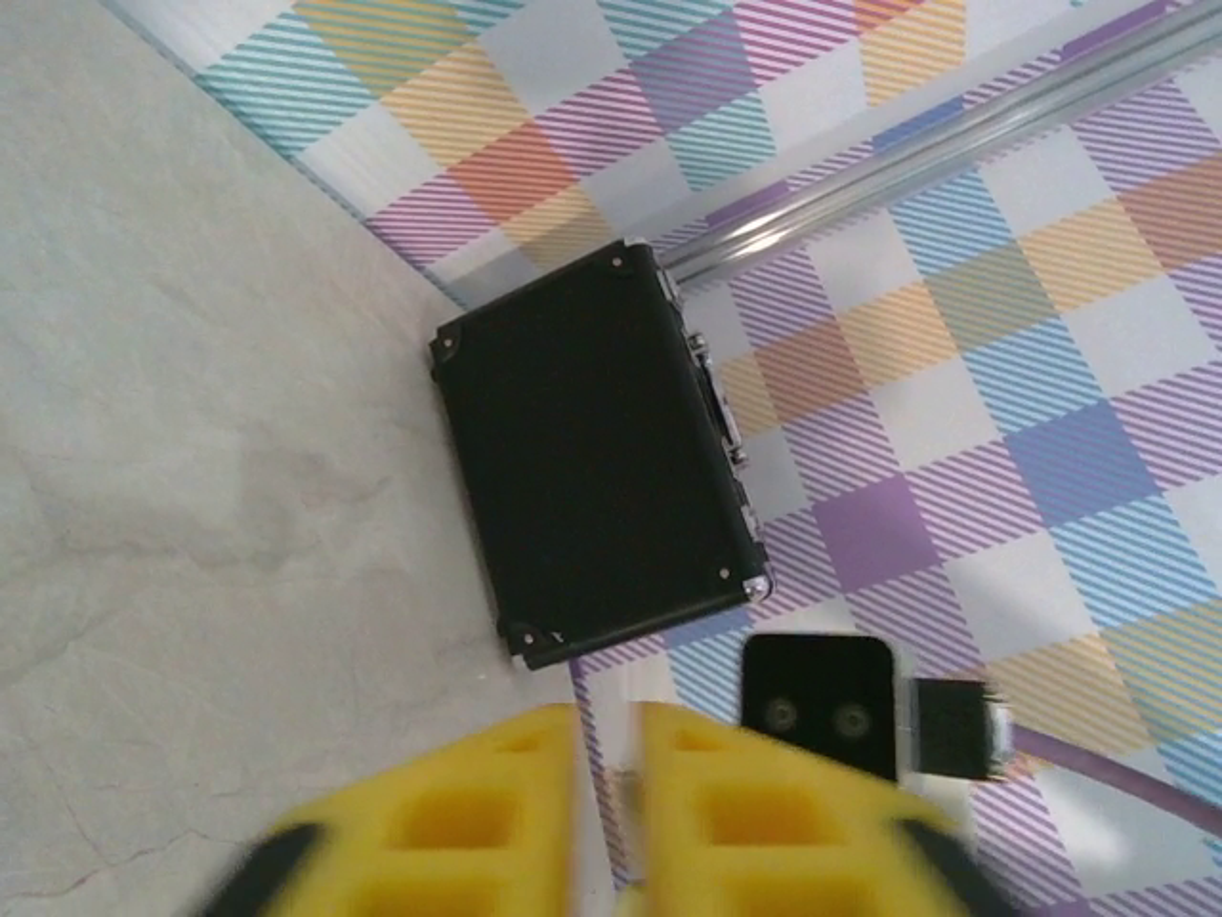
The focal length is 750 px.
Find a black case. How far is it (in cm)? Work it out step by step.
Pixel: (596, 440)
Opposite edges: (539, 281), (649, 631)
Size in the image = sqrt((649 - 539)**2 + (631 - 281)**2) = 367 px
Actual size ~ 28.9 cm
Distance = focal length * actual size / size in the image = 750 * 28.9 / 367 = 59.1 cm
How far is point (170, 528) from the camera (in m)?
0.350
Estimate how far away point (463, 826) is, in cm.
7.2
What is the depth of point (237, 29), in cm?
48.7
